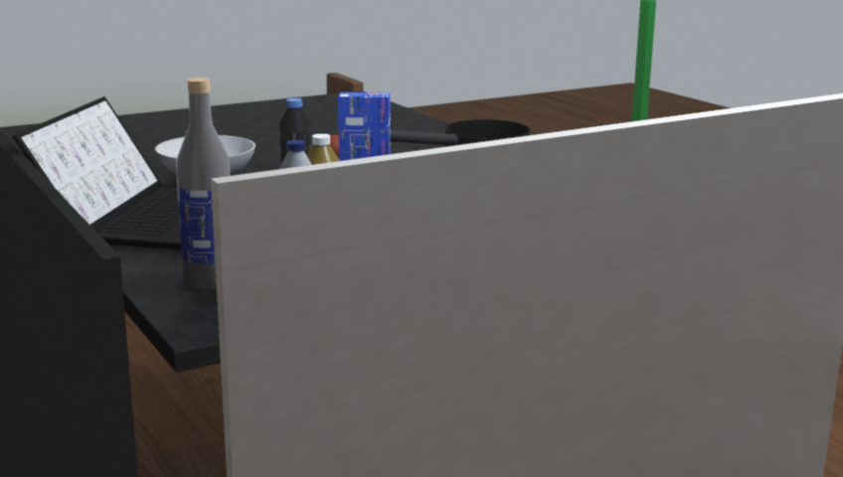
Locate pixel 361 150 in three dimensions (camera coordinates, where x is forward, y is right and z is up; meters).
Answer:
(1.992, -0.109, 0.160)

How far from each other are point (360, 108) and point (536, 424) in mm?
753

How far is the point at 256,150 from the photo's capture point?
2.38 metres

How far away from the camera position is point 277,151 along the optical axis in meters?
2.37

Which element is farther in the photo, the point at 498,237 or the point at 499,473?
the point at 499,473

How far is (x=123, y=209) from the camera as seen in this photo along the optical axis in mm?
1928

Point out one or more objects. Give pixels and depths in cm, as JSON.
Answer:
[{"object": "laptop", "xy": [104, 176], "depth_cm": 192.2}]

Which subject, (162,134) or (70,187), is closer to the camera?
(70,187)

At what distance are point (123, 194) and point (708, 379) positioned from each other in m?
1.05

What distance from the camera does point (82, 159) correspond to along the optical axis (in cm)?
188.5

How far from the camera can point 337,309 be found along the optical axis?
4.058ft

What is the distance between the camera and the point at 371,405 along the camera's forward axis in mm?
1300

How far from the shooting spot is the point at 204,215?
61.62 inches

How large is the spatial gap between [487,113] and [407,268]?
574.3cm

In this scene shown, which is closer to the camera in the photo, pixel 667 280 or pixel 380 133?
pixel 667 280

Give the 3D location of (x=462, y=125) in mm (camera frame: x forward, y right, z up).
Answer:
(2245, 84, 231)

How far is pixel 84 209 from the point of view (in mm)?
1826

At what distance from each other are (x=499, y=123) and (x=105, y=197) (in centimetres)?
80.8
